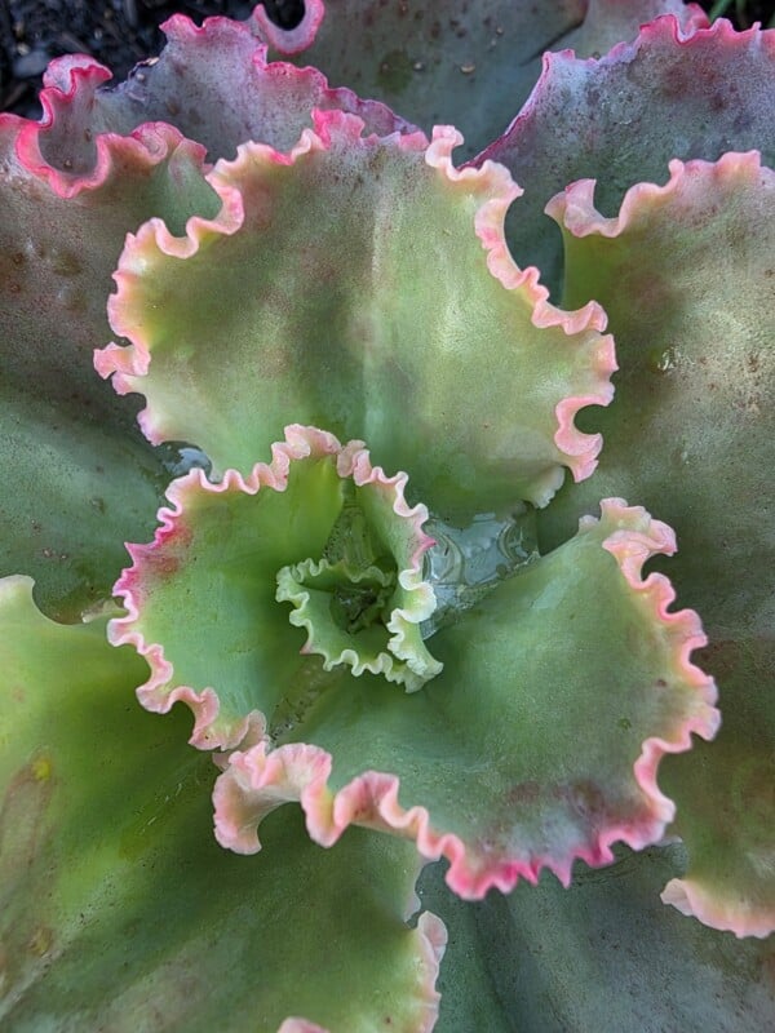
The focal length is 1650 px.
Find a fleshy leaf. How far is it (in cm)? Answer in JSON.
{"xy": [361, 320], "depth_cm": 33.9}
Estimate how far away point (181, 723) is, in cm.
34.2
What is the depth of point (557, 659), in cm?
30.8
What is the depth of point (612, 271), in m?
0.34
